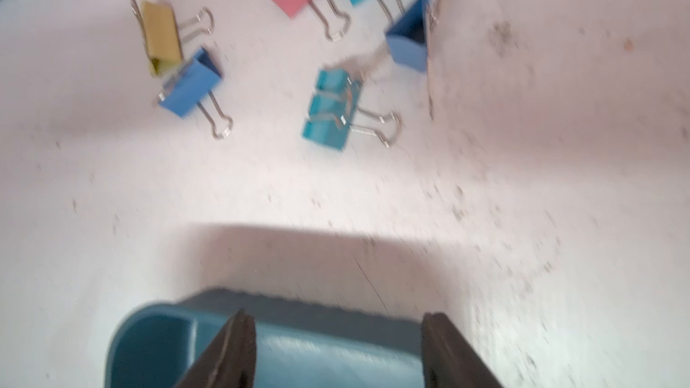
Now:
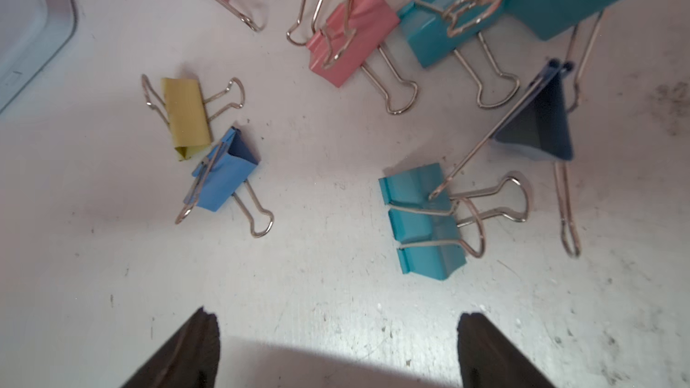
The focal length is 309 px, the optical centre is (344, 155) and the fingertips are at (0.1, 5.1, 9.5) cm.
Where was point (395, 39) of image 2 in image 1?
out of view
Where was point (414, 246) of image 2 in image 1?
[328, 122]
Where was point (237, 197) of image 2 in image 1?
[202, 106]
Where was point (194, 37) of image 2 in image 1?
out of view
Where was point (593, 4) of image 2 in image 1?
out of view
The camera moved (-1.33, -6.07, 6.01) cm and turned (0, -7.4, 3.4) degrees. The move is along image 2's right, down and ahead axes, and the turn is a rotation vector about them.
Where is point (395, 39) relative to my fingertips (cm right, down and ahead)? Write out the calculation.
Match in image 1: out of view, so can't triangulate
Depth: about 17.7 cm
Right of the camera: about 2.9 cm
Down from the camera: about -6.2 cm
From the fingertips = (right, down, depth) - fingertips = (2.9, -6.2, 17.7) - (0.1, 5.1, 9.5) = (2.8, -11.3, 8.2) cm
Would closing now pinch that exact spot? no
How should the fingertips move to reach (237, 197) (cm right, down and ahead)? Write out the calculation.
Match in image 1: (202, 106)
Lens distortion: small, but non-square pixels can throw off triangulation
Depth: about 21.8 cm
Right of the camera: about -7.5 cm
Down from the camera: about 2.7 cm
From the fingertips = (right, down, depth) - fingertips = (-7.5, 2.7, 21.8) - (0.1, 5.1, 9.5) = (-7.6, -2.4, 12.3) cm
Would closing now pinch that exact spot? no
